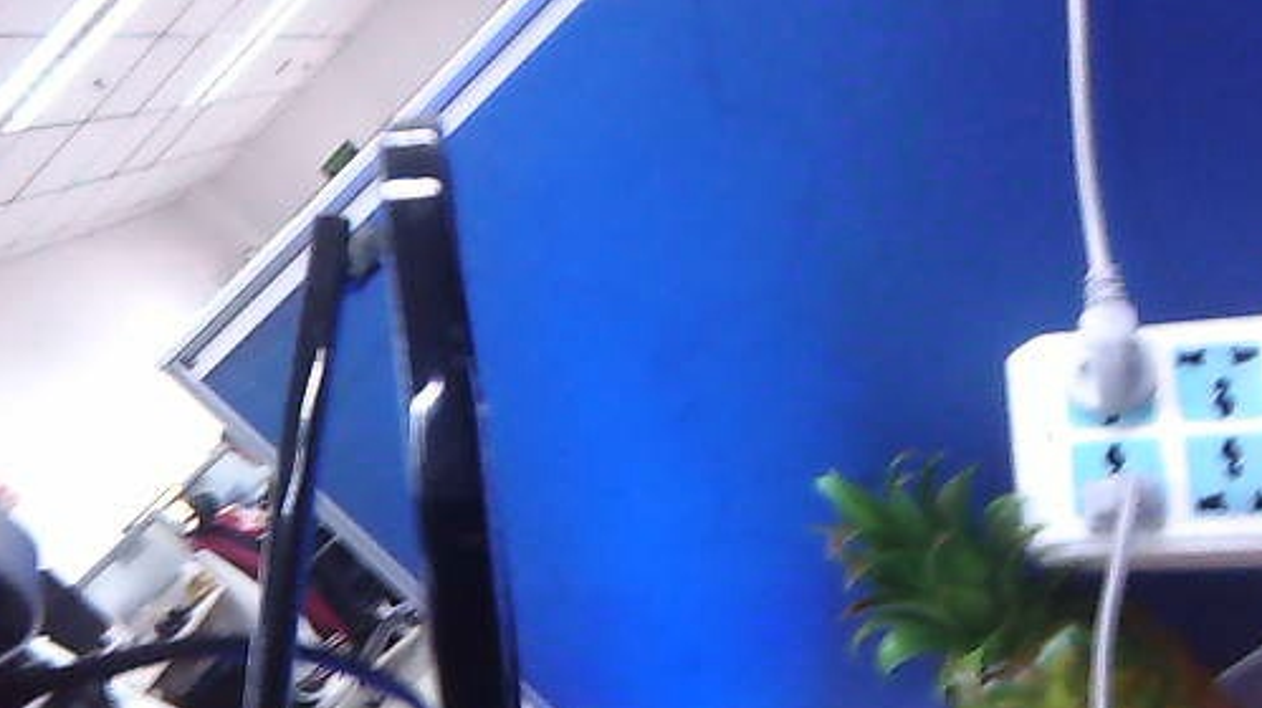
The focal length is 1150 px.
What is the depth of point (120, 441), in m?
5.149
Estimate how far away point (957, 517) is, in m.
0.480
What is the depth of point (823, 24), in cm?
47.2
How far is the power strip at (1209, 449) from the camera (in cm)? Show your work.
True size ≈ 10.1 cm
Edge pixels: (1205, 322), (1214, 565)
Apparent size = √((1214 − 1205)² + (565 − 322)²) = 243 px
Distance = focal length × true size ÷ apparent size = 1150 × 10.1 ÷ 243 = 47.8 cm
